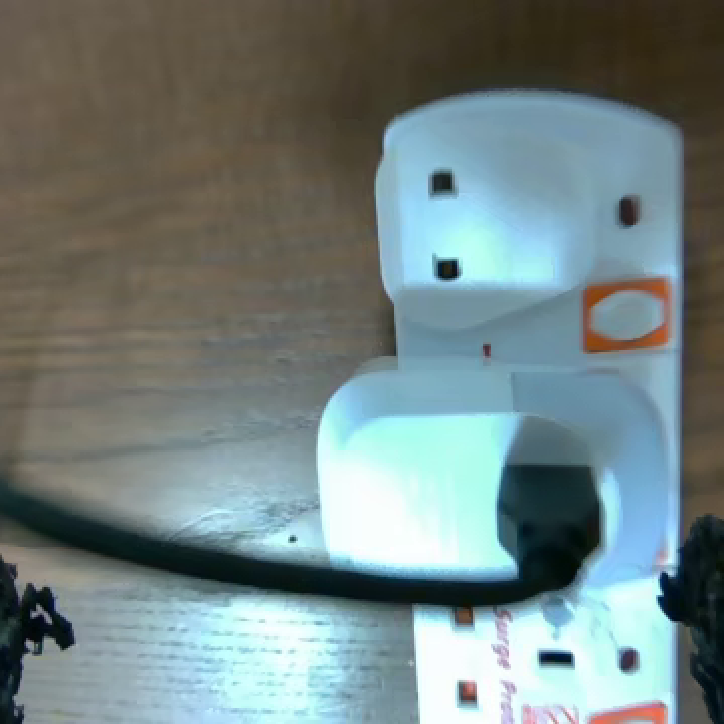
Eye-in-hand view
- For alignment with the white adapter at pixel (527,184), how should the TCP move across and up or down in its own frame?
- To center the white adapter at pixel (527,184) on the tool axis, the gripper moves 1.7 inches to the right and 1.8 inches up.
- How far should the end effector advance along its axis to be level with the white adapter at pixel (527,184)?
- The white adapter at pixel (527,184) is 2.9 inches ahead.
